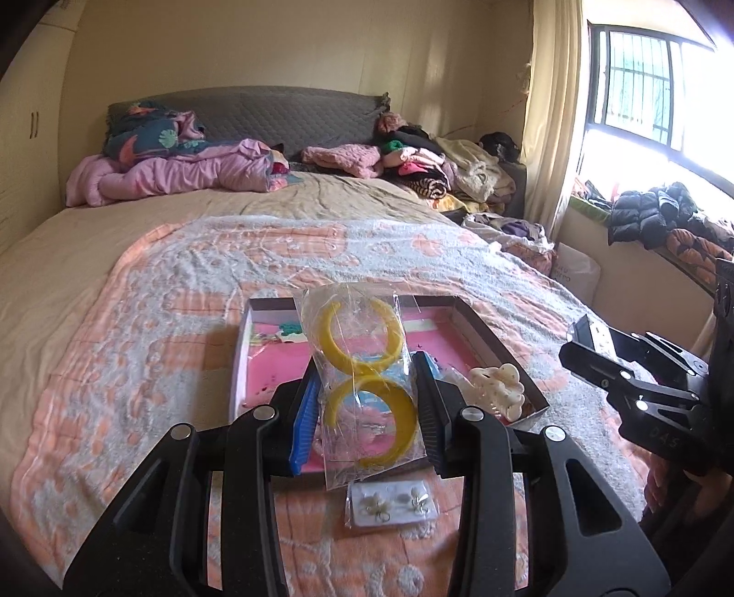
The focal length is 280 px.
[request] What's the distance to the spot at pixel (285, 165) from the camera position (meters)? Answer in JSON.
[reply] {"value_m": 1.56}
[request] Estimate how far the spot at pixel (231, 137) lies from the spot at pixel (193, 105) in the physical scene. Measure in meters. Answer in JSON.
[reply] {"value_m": 0.42}
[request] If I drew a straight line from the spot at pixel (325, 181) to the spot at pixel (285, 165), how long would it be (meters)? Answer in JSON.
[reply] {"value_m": 0.39}
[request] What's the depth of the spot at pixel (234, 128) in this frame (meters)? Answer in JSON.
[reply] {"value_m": 1.52}
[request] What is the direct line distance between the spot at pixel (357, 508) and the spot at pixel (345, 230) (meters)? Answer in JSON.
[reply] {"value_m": 0.60}
